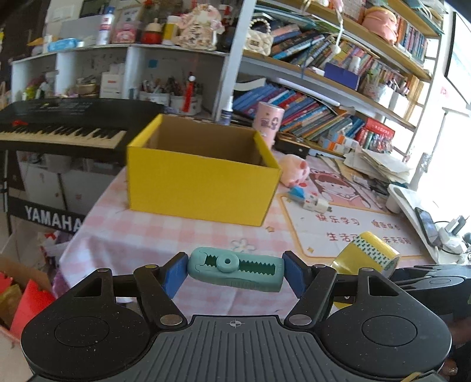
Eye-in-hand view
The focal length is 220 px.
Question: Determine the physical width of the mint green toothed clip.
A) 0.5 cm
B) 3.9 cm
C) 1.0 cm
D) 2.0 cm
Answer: D)

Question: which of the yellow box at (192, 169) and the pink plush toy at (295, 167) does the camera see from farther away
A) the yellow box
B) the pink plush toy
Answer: B)

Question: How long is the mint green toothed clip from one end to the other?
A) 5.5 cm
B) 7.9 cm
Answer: A)

